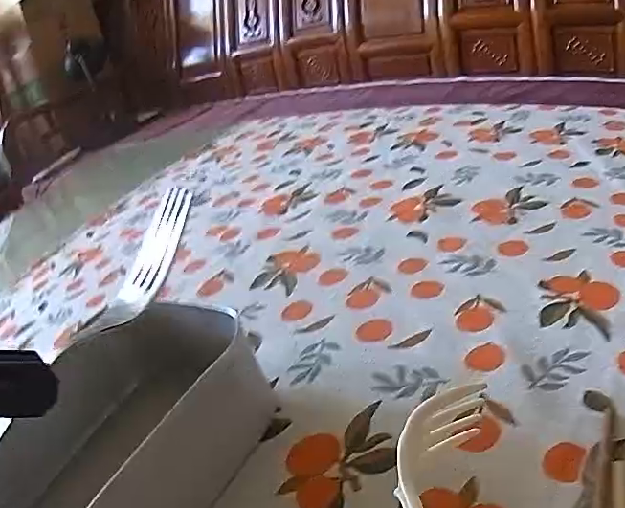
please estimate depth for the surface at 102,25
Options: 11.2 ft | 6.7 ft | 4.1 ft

6.7 ft

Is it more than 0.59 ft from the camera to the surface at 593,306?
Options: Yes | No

Yes

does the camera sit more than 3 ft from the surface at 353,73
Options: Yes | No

Yes

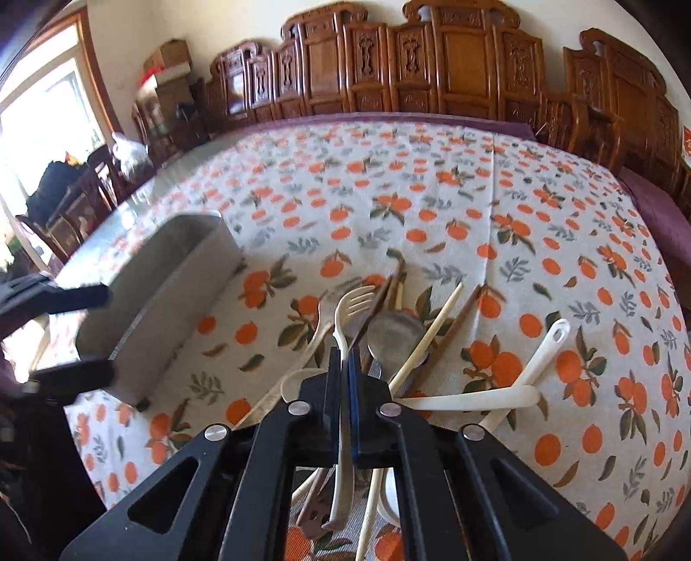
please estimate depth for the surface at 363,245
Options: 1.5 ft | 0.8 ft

0.8 ft

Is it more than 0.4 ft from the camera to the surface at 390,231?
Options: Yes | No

Yes

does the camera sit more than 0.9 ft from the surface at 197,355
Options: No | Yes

No

